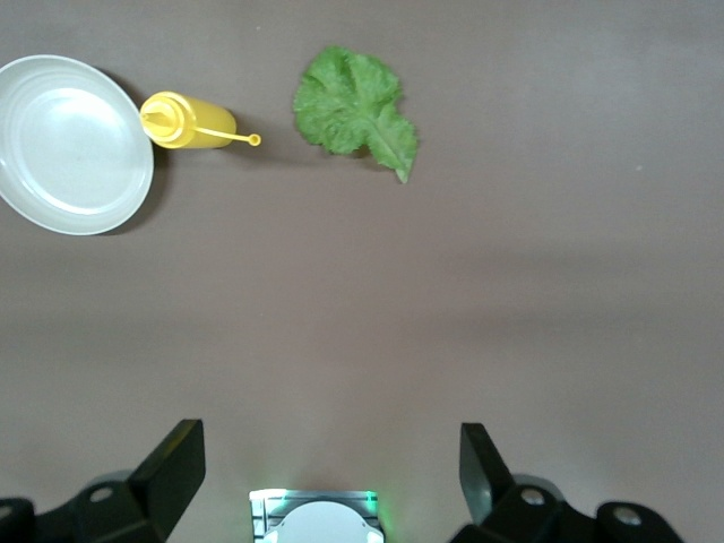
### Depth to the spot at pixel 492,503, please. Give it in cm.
11.2 centimetres

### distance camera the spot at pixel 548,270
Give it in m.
0.571 metres

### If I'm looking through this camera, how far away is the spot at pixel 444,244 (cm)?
56.0 centimetres

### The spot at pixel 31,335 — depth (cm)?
59.1 centimetres

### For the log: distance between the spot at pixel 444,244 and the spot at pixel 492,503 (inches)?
18.2 inches

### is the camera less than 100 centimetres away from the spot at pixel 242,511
Yes

